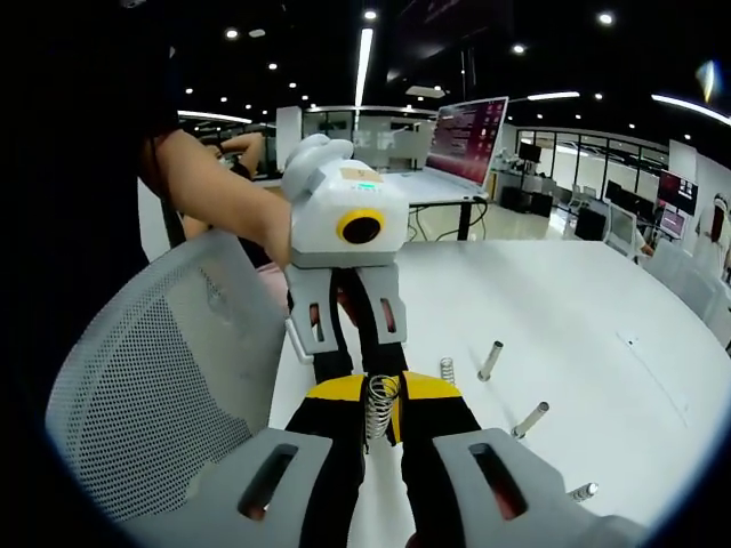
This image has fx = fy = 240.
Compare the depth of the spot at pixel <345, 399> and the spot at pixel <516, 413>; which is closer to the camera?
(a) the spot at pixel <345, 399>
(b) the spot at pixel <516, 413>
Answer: a
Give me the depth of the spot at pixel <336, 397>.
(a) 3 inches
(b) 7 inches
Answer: a
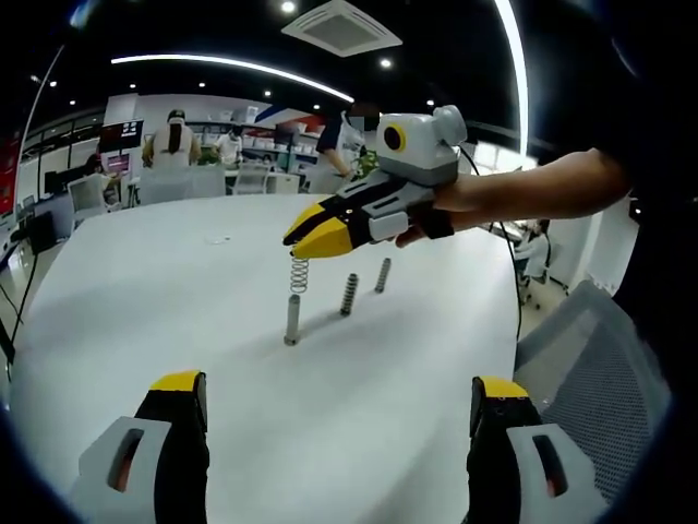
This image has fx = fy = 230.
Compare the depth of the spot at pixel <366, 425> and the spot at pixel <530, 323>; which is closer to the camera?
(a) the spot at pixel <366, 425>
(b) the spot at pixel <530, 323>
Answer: a
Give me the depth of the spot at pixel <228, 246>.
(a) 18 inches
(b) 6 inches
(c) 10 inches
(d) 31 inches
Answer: a
